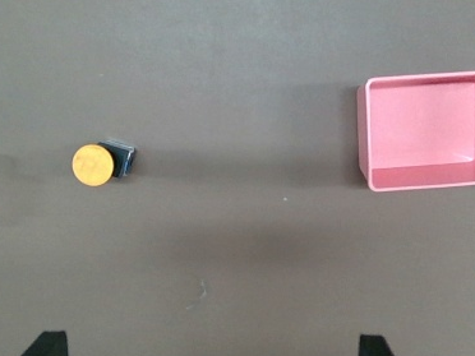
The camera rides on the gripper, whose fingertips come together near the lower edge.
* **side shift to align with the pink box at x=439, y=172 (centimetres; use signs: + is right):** 21.1
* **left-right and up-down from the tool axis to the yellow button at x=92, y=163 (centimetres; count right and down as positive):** [-13.3, -2.9]
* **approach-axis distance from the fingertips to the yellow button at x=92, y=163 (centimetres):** 30.1
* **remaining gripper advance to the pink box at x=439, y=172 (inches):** 13.9
